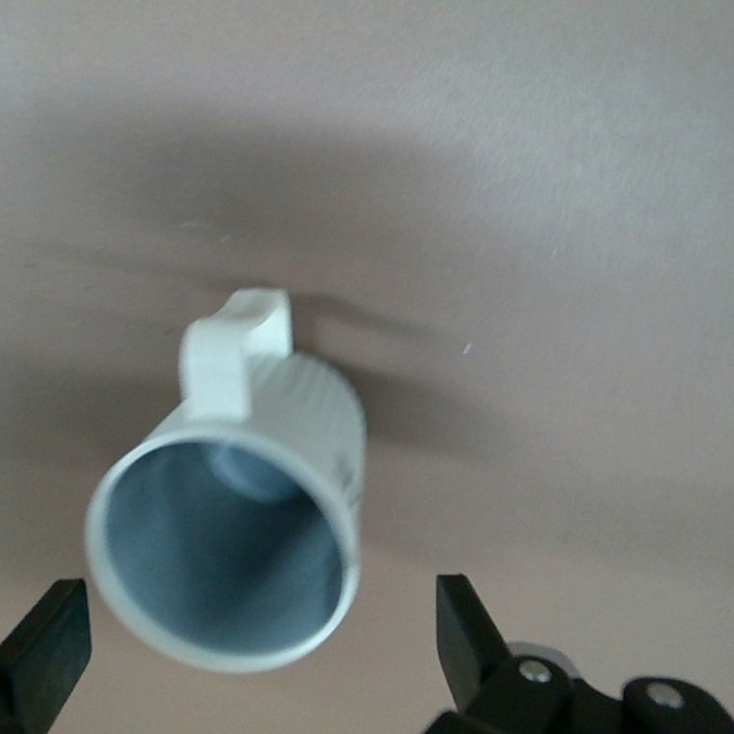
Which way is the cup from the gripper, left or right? left
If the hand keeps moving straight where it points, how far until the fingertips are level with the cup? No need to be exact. 8 cm
